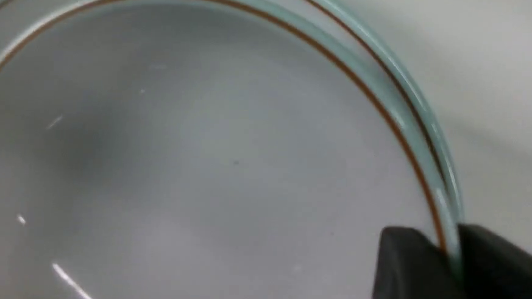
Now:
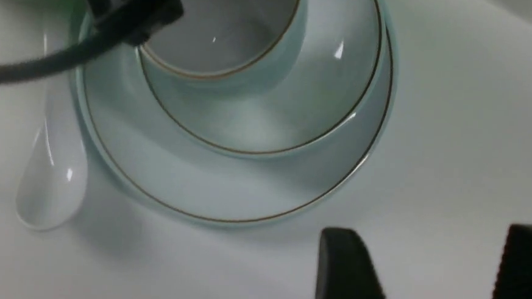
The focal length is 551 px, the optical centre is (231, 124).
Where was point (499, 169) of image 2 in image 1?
out of view
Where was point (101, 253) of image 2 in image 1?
out of view
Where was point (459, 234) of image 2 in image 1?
out of view
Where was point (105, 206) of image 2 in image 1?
out of view
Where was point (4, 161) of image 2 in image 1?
out of view
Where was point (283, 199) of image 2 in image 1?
out of view
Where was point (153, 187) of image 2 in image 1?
out of view
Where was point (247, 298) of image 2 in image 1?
out of view
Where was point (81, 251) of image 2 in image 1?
out of view
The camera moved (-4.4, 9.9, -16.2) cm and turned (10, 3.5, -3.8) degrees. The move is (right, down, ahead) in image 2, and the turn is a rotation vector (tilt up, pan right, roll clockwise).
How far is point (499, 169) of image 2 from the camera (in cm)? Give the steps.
In image 1: out of view, so can't triangulate
Estimated depth: about 32.2 cm
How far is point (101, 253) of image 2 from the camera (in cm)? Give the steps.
In image 1: out of view, so can't triangulate
Estimated depth: about 31.9 cm
